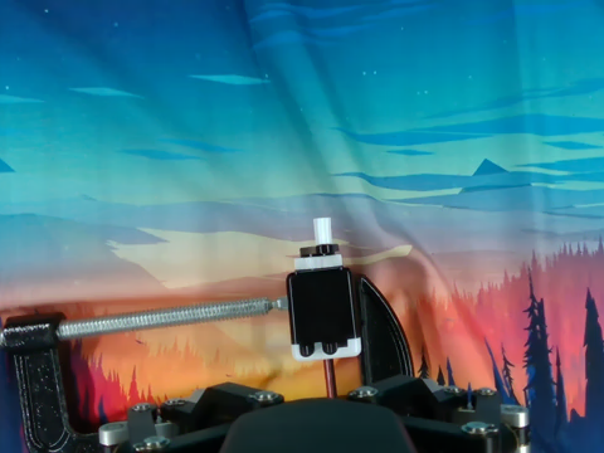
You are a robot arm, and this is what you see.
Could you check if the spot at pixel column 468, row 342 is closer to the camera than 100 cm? Yes.
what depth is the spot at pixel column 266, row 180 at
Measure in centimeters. 44.6 cm.
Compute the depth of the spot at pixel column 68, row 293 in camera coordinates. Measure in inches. 17.7 in.
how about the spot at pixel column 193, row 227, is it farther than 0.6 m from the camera No.
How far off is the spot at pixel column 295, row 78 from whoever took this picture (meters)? 0.445 m.
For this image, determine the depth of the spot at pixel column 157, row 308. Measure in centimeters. 43.5 cm.
